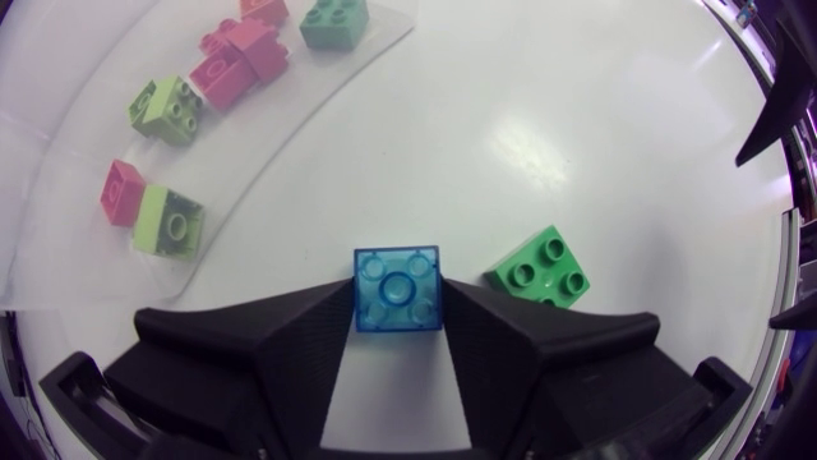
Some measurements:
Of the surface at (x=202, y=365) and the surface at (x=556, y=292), the surface at (x=202, y=365) is higher.
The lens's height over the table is 12 centimetres.
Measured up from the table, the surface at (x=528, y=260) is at 2 centimetres.
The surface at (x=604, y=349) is 8 centimetres above the table.
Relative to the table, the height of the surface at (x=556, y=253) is 2 centimetres.
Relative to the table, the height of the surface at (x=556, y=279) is 2 centimetres.
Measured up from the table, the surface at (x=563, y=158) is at 0 centimetres.
